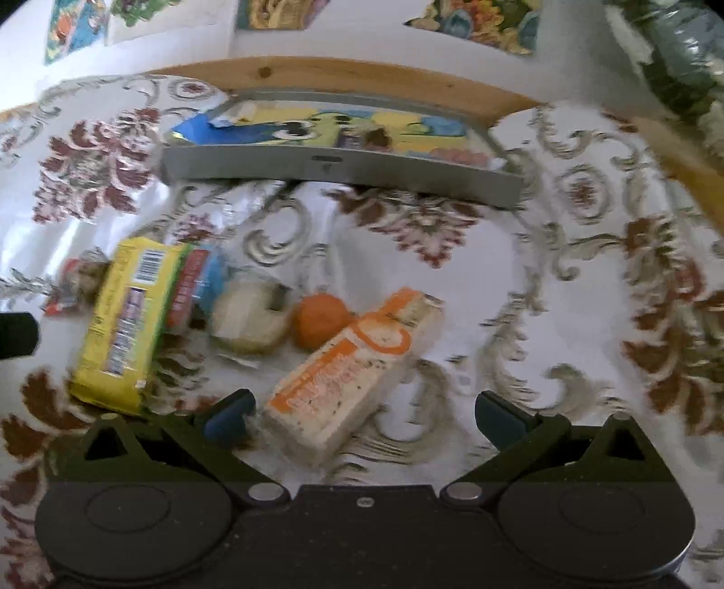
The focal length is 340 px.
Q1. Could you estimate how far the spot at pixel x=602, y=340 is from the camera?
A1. Maybe 0.195 meters.

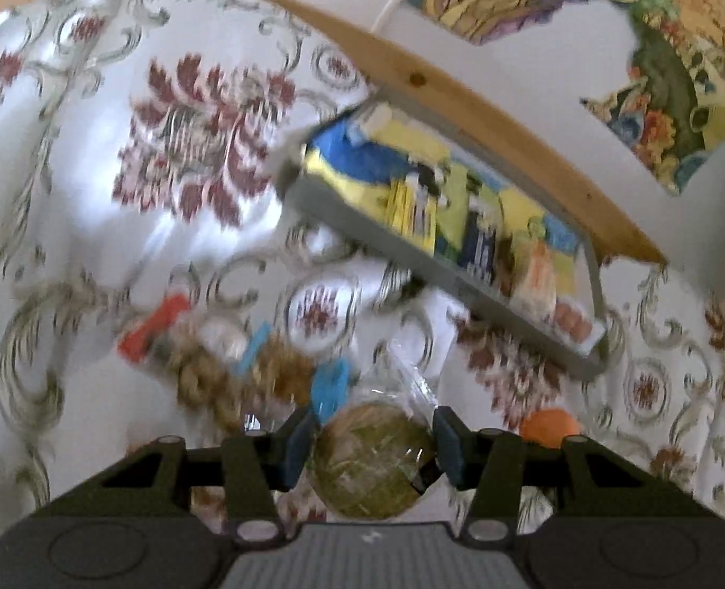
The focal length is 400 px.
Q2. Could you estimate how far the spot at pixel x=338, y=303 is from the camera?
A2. Maybe 0.300 meters.

